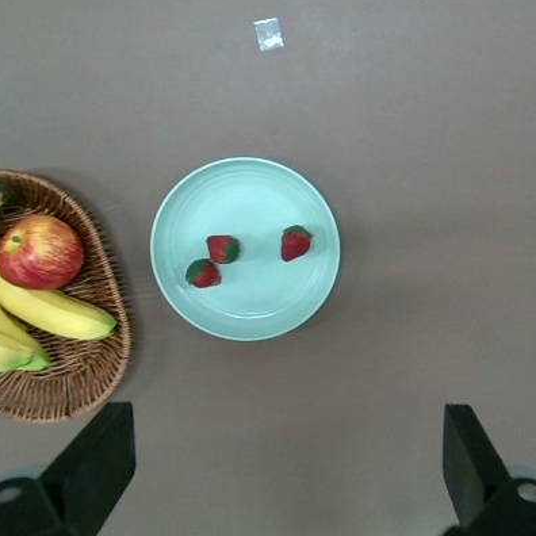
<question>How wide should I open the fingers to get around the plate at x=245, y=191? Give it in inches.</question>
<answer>7.8 in</answer>
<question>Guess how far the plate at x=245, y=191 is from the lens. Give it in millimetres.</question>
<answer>561 mm</answer>
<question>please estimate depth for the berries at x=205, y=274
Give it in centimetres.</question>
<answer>54.9 cm</answer>
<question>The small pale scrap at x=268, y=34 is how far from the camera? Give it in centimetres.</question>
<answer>53.7 cm</answer>
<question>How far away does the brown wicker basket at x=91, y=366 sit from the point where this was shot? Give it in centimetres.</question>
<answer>58.1 cm</answer>
